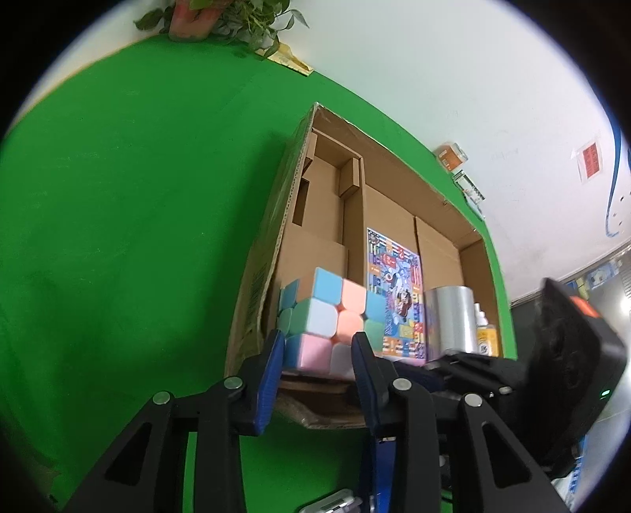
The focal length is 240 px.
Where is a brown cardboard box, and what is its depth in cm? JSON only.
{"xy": [338, 182], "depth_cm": 26.3}
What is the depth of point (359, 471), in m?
0.19
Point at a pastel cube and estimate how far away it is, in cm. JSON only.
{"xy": [314, 316], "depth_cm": 12.0}
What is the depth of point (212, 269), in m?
0.20
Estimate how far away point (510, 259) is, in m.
1.24
